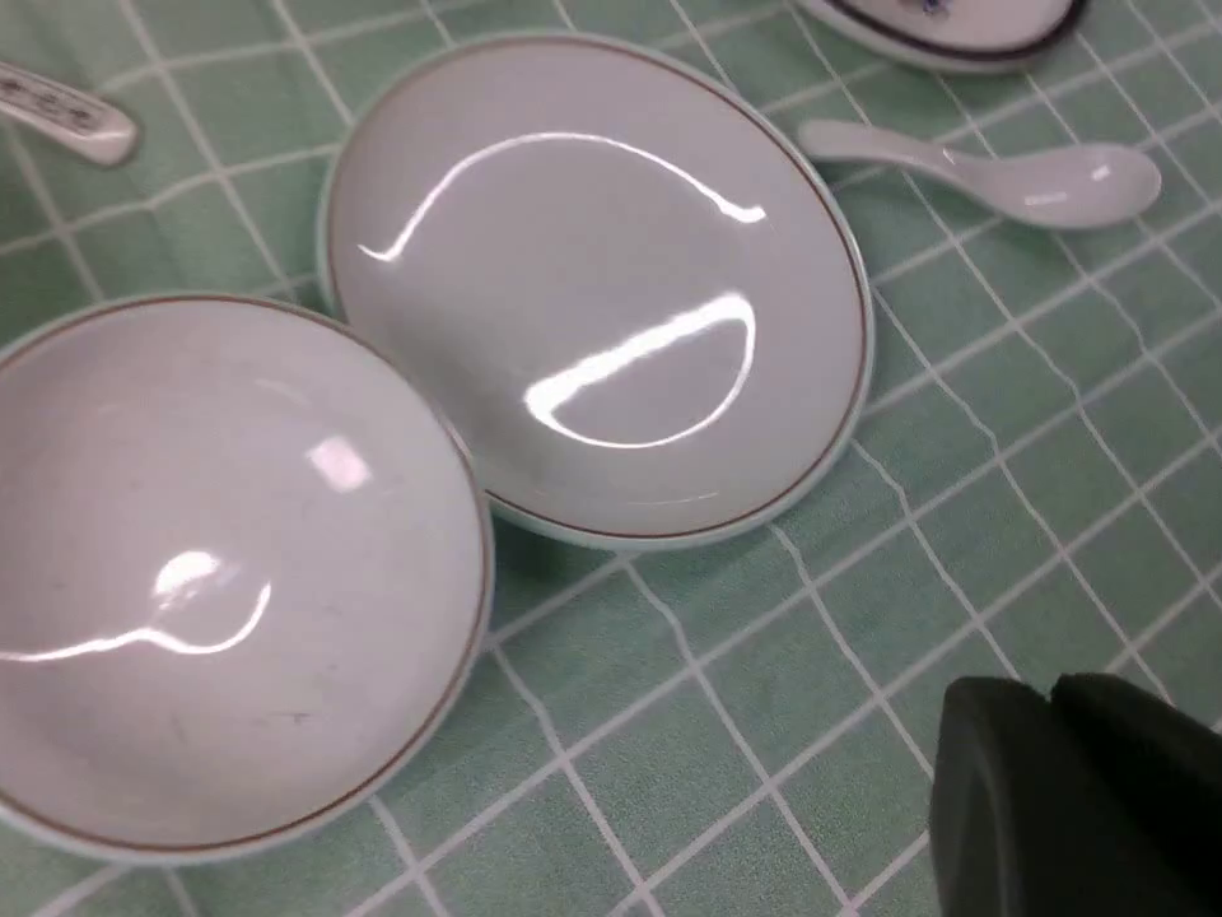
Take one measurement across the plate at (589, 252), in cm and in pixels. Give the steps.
Actual size ≈ 17.9 cm
Opposite edges: (433, 59), (787, 506)
Apparent size = sqrt((787 - 433)^2 + (506 - 59)^2) = 570 px
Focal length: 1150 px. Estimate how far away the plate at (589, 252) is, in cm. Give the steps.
Depth = focal length * actual size / apparent size = 1150 * 17.9 / 570 = 36.1 cm
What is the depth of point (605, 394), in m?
0.35
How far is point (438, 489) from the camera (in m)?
0.29
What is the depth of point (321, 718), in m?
0.28
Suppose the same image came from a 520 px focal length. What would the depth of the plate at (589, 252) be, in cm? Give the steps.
Depth = focal length * actual size / apparent size = 520 * 17.9 / 570 = 16.3 cm
